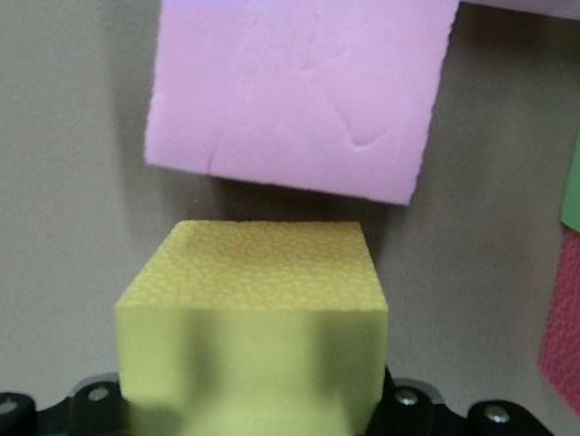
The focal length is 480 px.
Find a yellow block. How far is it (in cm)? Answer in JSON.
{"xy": [251, 324], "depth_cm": 10.3}
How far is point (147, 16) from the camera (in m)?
0.16
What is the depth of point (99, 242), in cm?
17.5
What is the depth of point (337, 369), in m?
0.10
